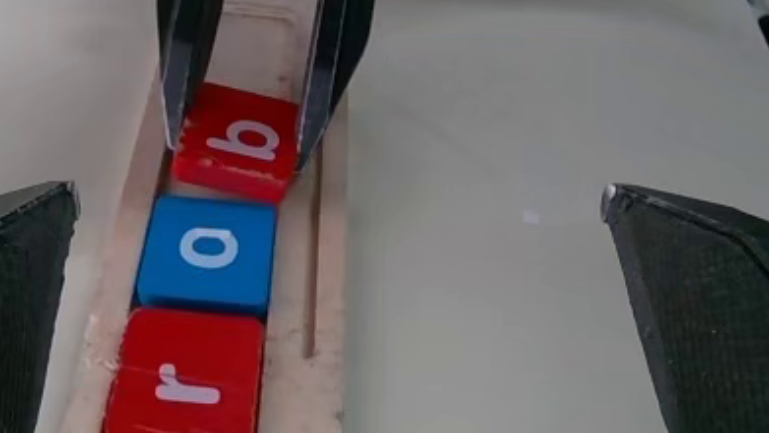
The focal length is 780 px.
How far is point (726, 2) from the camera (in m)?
0.301
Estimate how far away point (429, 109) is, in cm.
24.5
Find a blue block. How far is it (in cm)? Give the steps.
Location: (207, 248)
Endpoints: (146, 248), (271, 262)
Span in the image = √((271 - 146)² + (262 - 248)²) = 126 px
Real span ≈ 3.1 cm
Depth = focal length · real span / span in the image = 780 · 3.1 / 126 = 19.2 cm
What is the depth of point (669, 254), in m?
0.087
